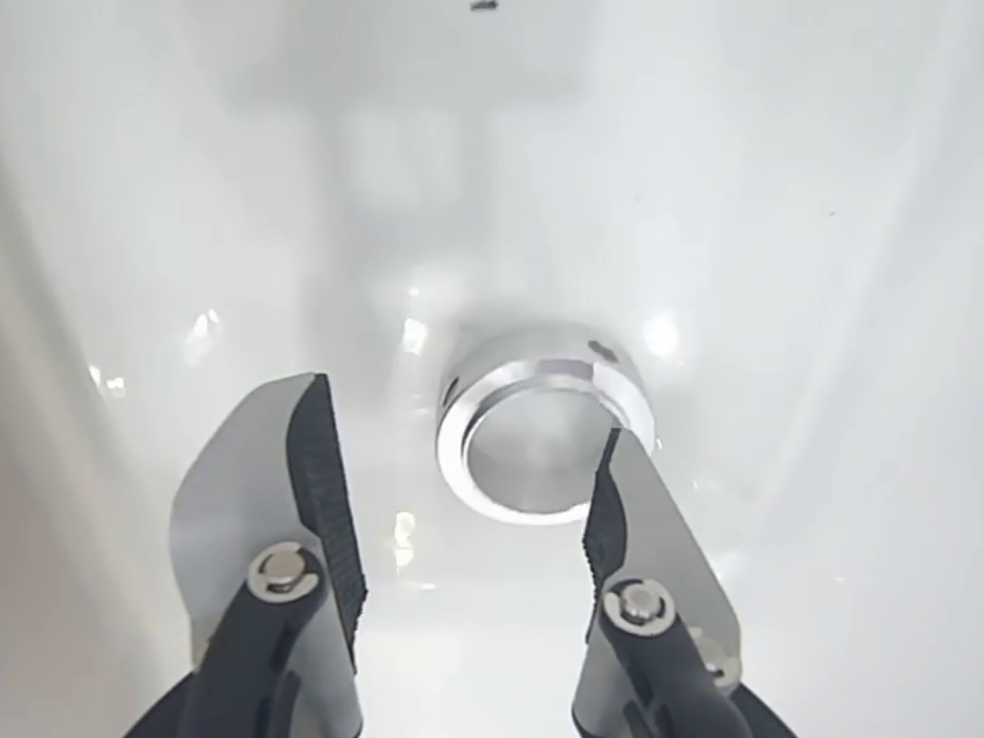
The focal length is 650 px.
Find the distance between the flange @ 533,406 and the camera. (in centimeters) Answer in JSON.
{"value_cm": 14.5}
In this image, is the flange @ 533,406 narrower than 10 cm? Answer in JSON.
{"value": true}
